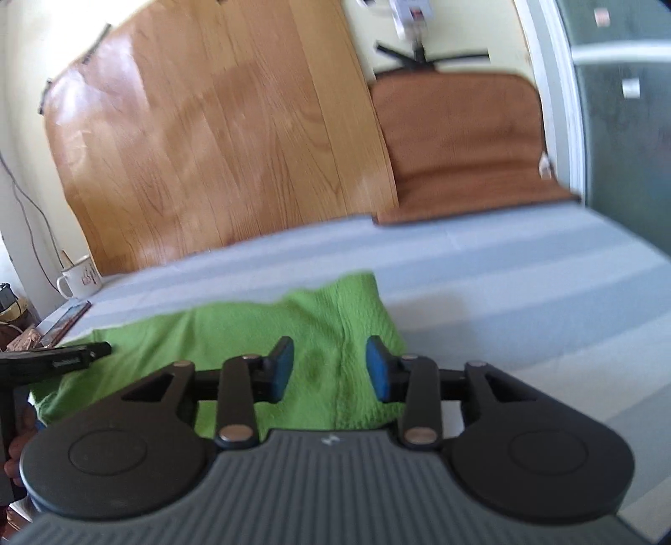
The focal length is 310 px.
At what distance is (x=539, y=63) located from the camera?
1.249ft

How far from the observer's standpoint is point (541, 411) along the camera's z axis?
56mm

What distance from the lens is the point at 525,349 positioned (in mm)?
204

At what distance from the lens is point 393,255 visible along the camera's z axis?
1.291 ft

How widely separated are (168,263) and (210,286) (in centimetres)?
29.0

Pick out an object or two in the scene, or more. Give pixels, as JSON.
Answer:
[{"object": "green garment", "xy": [319, 336]}]

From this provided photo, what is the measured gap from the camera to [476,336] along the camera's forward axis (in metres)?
0.234

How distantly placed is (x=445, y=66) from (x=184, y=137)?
53.4 cm

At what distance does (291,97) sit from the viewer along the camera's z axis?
0.498 m

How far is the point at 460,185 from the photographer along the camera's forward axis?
1.695ft

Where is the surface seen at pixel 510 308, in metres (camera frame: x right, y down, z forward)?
(0.165, 0.031, 0.246)

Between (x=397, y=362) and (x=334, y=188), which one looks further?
(x=334, y=188)

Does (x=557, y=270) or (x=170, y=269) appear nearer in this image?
(x=557, y=270)

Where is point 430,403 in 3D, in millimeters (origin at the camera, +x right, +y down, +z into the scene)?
(25, 32, 68)

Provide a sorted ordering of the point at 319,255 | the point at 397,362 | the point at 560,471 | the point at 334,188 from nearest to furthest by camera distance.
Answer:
1. the point at 560,471
2. the point at 397,362
3. the point at 319,255
4. the point at 334,188

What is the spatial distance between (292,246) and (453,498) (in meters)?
0.498

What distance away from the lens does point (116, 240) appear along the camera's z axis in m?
0.665

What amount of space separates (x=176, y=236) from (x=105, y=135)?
327 mm
